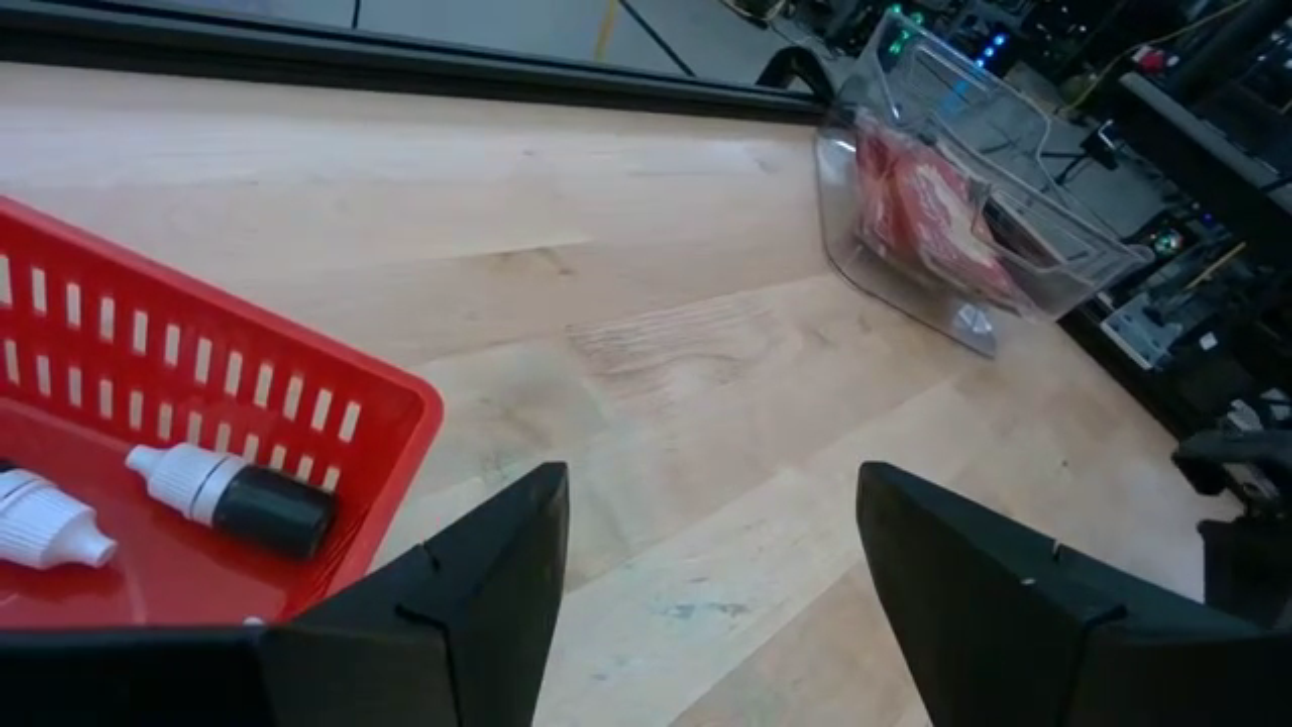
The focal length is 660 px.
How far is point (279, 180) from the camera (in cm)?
25.1
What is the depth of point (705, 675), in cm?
20.5
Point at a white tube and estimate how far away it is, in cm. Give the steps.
Pixel: (41, 530)
Endpoints: (57, 487), (57, 566)
Apparent size = 566 - 487 = 79 px
Physical size ≈ 1.7 cm
Distance = focal length * physical size / apparent size = 660 * 1.7 / 79 = 14.2 cm
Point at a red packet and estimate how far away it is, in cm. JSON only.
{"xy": [919, 202], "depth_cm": 44.0}
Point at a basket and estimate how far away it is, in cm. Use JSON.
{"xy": [182, 437], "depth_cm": 16.5}
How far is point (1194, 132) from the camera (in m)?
0.833
